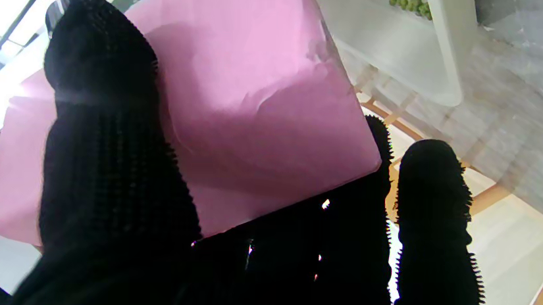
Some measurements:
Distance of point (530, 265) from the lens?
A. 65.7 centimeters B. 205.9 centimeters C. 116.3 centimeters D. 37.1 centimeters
D.
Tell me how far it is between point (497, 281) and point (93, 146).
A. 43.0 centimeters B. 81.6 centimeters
A.
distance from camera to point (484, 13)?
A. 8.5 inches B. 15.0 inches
A.
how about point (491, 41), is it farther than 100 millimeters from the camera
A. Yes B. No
A.
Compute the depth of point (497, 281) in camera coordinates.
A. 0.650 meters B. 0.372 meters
B.
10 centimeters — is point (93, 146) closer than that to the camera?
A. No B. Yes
B.
